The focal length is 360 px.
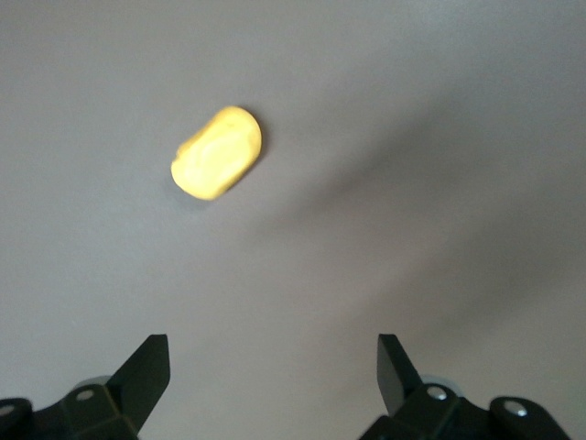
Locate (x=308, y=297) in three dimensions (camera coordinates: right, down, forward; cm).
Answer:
(1.3, 7.9, 38.2)

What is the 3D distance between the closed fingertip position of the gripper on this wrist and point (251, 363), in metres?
0.255

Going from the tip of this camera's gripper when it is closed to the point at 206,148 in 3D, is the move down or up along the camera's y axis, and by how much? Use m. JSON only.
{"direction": "up", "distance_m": 0.131}

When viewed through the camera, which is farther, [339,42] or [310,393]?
[310,393]

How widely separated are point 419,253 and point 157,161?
11.27 inches

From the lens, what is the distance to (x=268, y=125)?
0.349 metres

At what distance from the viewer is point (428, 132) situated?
0.348m

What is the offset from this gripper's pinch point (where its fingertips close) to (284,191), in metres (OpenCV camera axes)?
(-0.001, -0.096, 0.199)

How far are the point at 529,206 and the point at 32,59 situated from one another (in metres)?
0.515

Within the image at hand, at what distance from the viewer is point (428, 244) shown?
0.369 meters

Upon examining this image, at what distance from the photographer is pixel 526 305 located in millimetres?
381

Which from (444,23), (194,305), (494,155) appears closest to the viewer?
(444,23)

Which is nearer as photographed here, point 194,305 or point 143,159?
point 143,159

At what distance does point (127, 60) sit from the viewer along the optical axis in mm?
341

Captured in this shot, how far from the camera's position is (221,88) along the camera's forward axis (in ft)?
1.130

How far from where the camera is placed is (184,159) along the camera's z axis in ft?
1.071

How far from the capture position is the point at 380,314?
38.5cm

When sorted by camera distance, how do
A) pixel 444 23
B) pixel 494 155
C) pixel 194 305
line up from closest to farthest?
1. pixel 444 23
2. pixel 494 155
3. pixel 194 305

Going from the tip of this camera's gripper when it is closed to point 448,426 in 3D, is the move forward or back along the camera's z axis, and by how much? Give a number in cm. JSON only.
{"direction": "back", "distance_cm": 7.1}

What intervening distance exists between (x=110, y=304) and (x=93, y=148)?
168 mm

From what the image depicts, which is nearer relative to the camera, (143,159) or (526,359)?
(143,159)

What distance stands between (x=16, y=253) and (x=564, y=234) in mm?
578

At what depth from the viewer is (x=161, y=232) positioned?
370 mm

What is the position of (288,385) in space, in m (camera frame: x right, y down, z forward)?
(-0.008, 0.184, 0.403)

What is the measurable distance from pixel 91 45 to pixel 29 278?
0.251 metres

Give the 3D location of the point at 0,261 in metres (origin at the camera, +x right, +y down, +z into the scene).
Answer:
(-0.316, 0.040, 0.377)

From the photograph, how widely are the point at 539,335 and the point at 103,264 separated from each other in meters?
0.482
